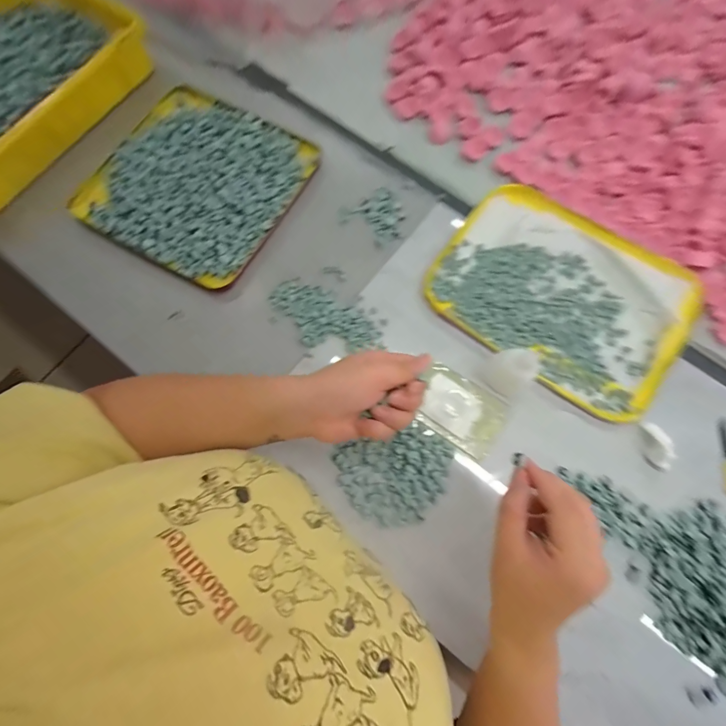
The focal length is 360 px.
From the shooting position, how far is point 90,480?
226 millimetres

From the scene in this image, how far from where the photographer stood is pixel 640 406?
39.1 centimetres

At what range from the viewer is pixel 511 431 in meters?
0.422

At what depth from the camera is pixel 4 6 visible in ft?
1.693

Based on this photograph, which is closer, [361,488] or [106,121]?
[361,488]

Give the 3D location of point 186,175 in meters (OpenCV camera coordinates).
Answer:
(-0.223, -0.238, 0.460)

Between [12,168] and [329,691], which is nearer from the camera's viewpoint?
[329,691]

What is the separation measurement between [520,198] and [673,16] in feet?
1.376

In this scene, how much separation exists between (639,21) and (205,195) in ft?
2.215

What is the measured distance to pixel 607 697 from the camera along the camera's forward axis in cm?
33.0

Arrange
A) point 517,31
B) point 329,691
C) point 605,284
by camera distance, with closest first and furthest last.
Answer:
point 329,691 < point 605,284 < point 517,31

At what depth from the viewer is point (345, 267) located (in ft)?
1.458

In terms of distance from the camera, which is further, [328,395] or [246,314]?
[246,314]

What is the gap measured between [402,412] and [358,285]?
195 millimetres

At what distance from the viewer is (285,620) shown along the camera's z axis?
0.222m

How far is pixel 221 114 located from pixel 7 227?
317 mm

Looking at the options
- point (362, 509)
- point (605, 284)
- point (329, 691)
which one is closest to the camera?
point (329, 691)

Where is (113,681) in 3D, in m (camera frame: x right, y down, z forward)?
(-0.105, 0.134, 0.152)

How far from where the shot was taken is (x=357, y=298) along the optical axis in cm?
43.3

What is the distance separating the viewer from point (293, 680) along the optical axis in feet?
0.640

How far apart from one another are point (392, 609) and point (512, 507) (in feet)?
0.375

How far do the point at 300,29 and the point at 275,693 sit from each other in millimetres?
766

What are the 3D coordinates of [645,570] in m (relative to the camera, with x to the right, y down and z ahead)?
(0.275, 0.202, 0.355)
